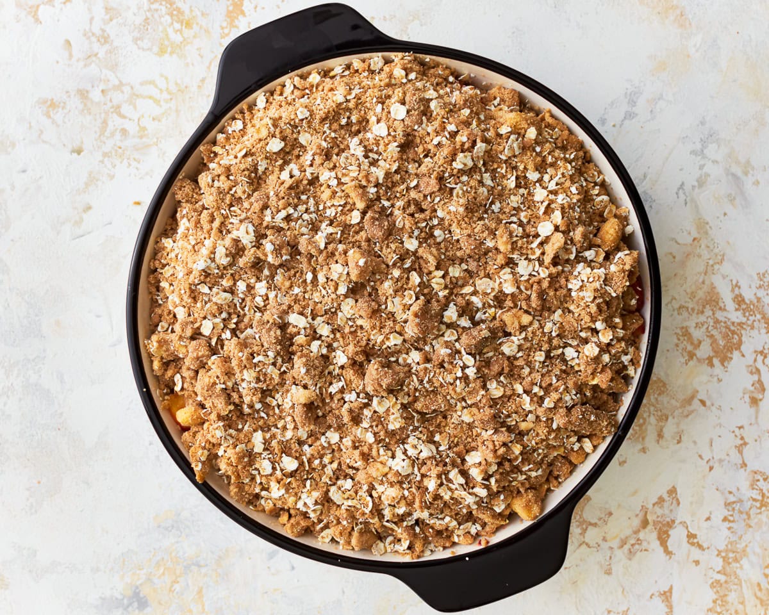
Looking at the picture, what's the actual width of the brown sugar crumb?

Approximately 245mm

For this image, determine the depth of the black baking dish seen at [431, 571].

Approximately 500mm

What distance separates the white dish interior rim seen at [632, 243] from the camera?

Approximately 503mm

The white dish interior rim seen at [632, 243]: how wide?

Approximately 261mm

Does the black baking dish seen at [431, 571] have a width larger than 350mm?

Nope

